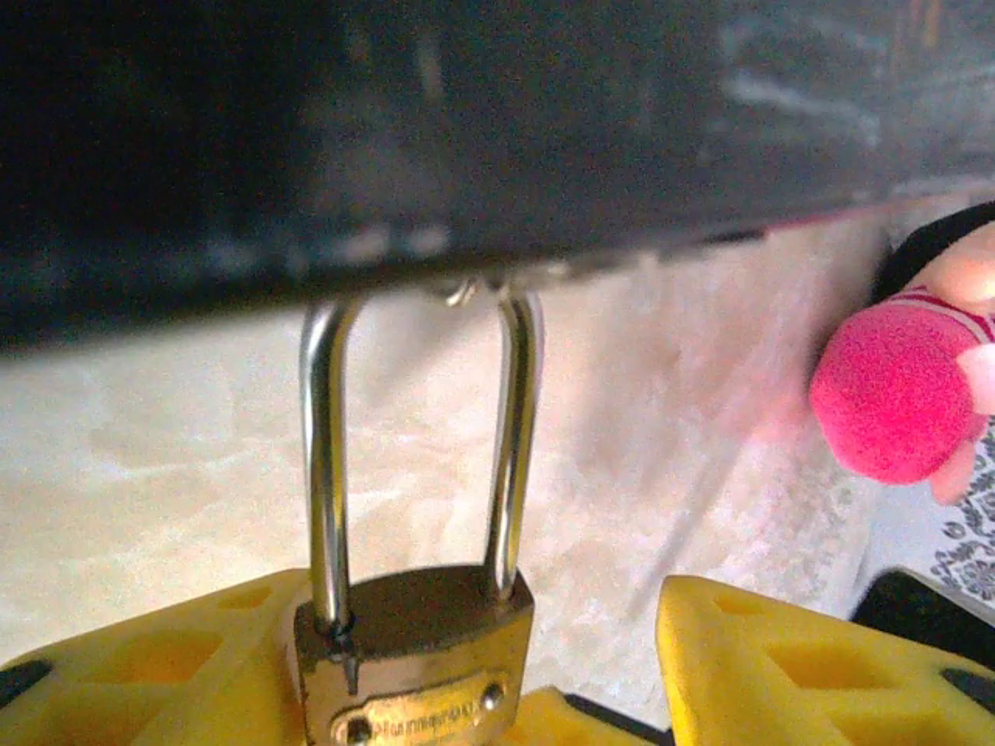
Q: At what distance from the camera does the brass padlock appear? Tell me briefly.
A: The brass padlock is at a depth of 7.3 cm.
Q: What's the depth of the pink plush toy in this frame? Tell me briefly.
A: From where the picture was taken, the pink plush toy is about 26.0 cm away.
